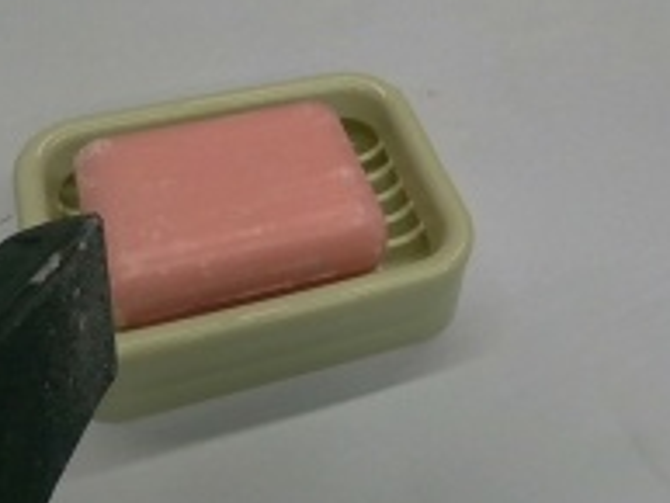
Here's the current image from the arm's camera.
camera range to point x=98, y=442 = 20.5cm.
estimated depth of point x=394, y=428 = 21.4cm.
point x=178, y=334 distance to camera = 18.8cm.
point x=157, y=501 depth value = 19.7cm.
